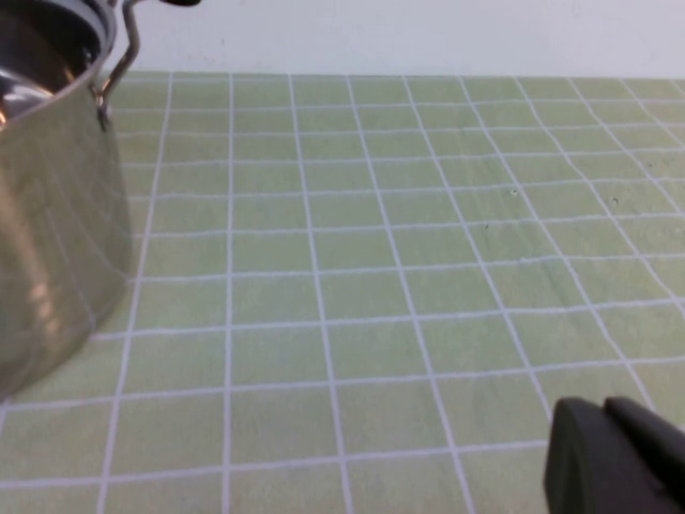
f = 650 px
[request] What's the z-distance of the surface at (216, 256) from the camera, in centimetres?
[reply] 38.4 cm
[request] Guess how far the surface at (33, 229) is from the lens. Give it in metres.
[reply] 0.264 m
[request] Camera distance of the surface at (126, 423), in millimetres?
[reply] 293 mm
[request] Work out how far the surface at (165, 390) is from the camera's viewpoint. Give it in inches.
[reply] 12.1 in
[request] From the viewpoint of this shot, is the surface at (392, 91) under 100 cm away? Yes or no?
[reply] yes
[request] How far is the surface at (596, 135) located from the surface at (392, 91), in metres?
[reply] 0.173 m
